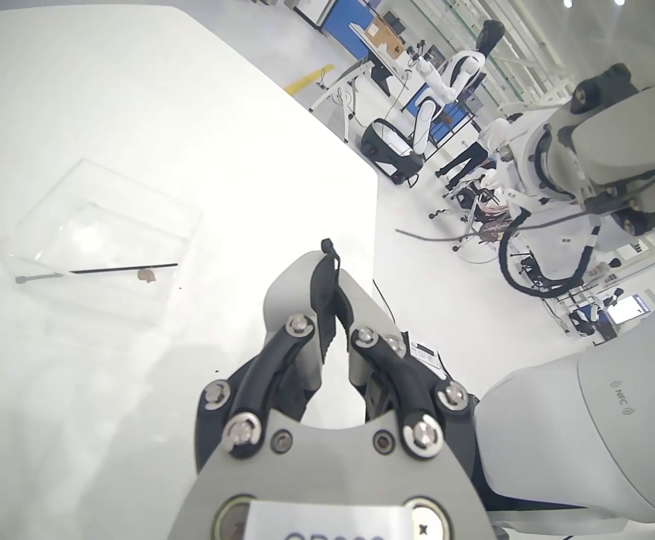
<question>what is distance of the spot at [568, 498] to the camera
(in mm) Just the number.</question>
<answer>264</answer>
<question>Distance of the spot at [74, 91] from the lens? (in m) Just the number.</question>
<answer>0.230</answer>
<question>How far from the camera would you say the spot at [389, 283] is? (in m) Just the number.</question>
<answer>1.694</answer>
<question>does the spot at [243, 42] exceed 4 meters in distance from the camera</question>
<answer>No</answer>
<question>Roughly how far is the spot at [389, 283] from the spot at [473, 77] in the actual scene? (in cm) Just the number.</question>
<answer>193.2</answer>
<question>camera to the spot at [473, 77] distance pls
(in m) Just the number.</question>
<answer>1.979</answer>
